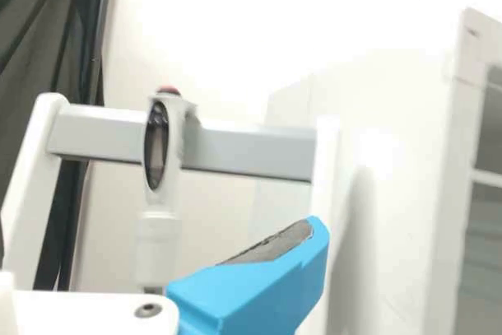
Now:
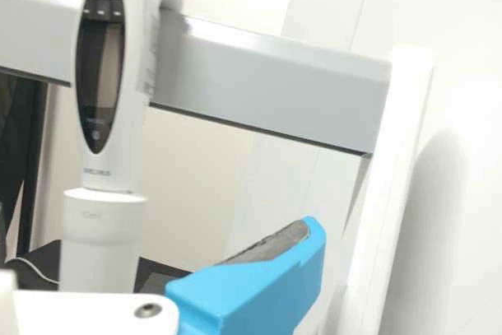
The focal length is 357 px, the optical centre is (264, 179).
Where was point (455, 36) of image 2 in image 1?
[359, 111]
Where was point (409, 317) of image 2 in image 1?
[360, 291]
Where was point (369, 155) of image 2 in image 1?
[312, 183]
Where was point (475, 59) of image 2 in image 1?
[369, 123]
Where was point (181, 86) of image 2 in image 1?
[198, 155]
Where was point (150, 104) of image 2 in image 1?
[181, 168]
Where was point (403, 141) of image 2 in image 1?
[328, 171]
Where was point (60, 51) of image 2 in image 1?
[130, 144]
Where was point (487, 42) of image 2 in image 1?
[373, 112]
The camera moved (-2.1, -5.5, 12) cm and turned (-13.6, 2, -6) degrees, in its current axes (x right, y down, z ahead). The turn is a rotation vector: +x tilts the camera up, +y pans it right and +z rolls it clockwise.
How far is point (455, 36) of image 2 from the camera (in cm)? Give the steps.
In image 1: (359, 111)
Lens distortion: small
Corrected for the turn = (359, 111) rotated by (13.6, -2, 6) degrees = (364, 29)
Disparity in x = 364 - 455 = -91 px
Pixels from centre = 364 - 264 = 100 px
Depth = (focal length × move right - pixels from centre × move ahead) / disparity = (357 × (-2.1) - 100 × 12) / (-91) = (-749.7 - 1200) / (-91) = -1949.7 / (-91) = 21.4 cm
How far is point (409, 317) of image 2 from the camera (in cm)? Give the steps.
In image 1: (360, 291)
Lens distortion: small
Corrected for the turn = (360, 291) rotated by (13.6, -2, 6) degrees = (335, 211)
Disparity in y = 211 - 317 = -106 px
Pixels from centre = 211 - 179 = 32 px
Depth = (focal length × move down - pixels from centre × move ahead) / disparity = (357 × (-5.5) - 32 × 12) / (-106) = (-1963.5 - 384) / (-106) = -2347.5 / (-106) = 22.1 cm
